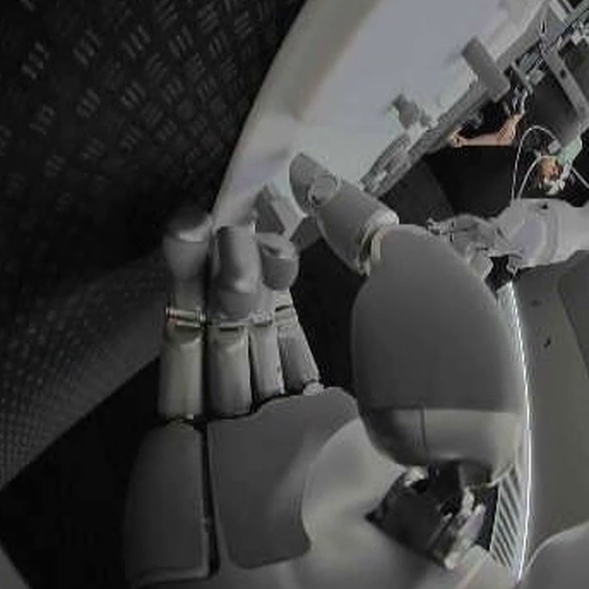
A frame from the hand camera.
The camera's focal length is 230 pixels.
Question: How much is the distance from the point at (230, 144) to the point at (377, 89) (mm)? Answer in a sentence.
Answer: The distance of the point at (230, 144) from the point at (377, 89) is about 67 millimeters.

Question: How far is the point at (180, 35) from where the picture was taken (mm)? Answer in a sentence.
Answer: Along the camera's viewing axis, the point at (180, 35) is 40 millimeters out.

Question: Which one is closer up, the point at (377, 89) or the point at (211, 192)? Answer in a sentence.
Answer: Comparing the point at (377, 89) and the point at (211, 192), the smaller distance from the camera belongs to the point at (377, 89).

Question: How far back is the point at (334, 151) relative to the point at (230, 144), as seen by the camera (mm)? Answer in a sentence.
Answer: Compared with the point at (230, 144), the point at (334, 151) is farther from the lens by 49 millimeters.

Question: How much distance lies between the point at (139, 286) and the point at (211, 192), point to point (mm)? Answer in a sentence.
Answer: The point at (139, 286) and the point at (211, 192) are 66 millimeters apart.

Question: Depth to the point at (139, 286), please. (Unit: mm) Answer in a sentence.
Answer: The distance between the camera and the point at (139, 286) comes out to 124 millimeters.

Question: How far does the point at (192, 353) lie from the point of view of this shot (mm)? Answer in a sentence.
Answer: The point at (192, 353) appears at a camera distance of 87 millimeters.

